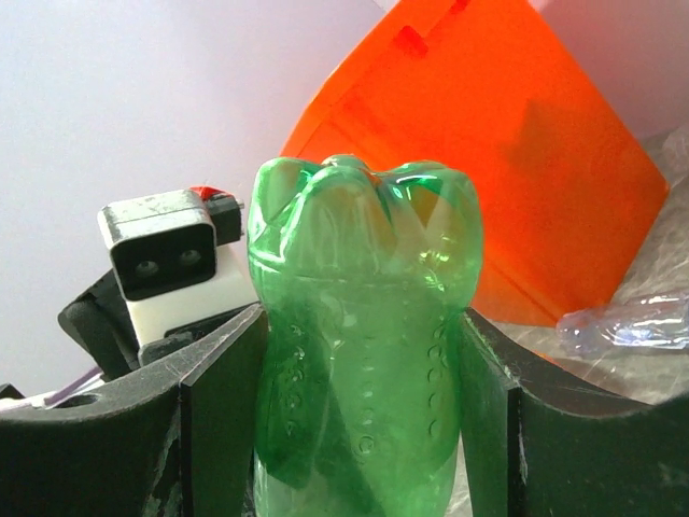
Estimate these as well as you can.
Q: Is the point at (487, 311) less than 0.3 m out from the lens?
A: no
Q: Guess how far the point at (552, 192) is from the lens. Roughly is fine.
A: Close to 0.48 m.
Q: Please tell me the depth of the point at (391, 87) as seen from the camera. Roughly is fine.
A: Approximately 0.42 m.
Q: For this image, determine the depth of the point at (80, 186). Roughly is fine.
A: It's 0.70 m away.
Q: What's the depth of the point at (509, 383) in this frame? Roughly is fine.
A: It's 0.08 m away.
